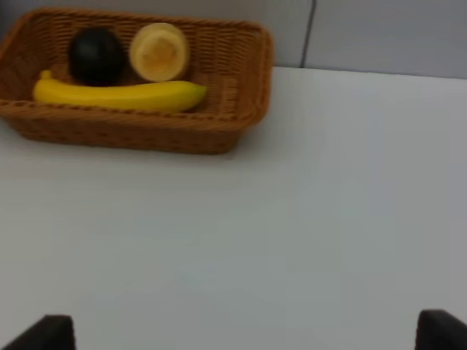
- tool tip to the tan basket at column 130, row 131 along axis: 0.41m.
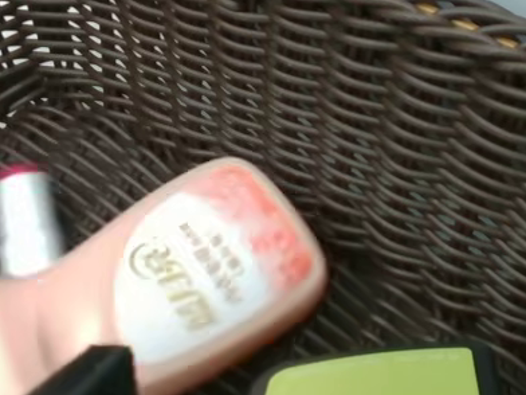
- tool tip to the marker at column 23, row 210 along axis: 0.14m.
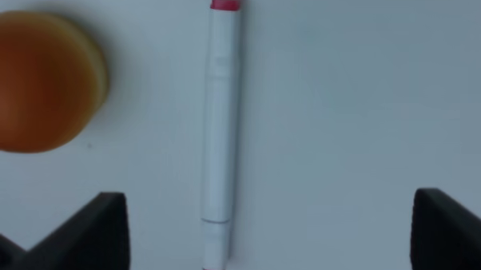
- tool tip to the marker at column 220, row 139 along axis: 0.11m.
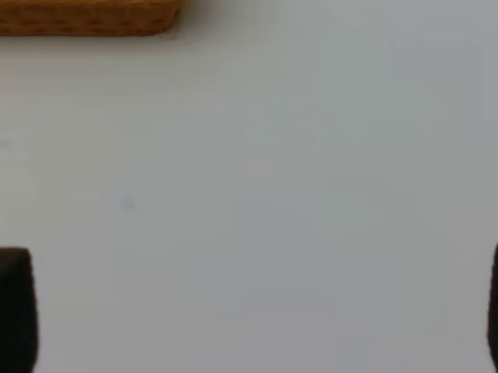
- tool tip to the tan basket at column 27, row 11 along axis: 0.40m.
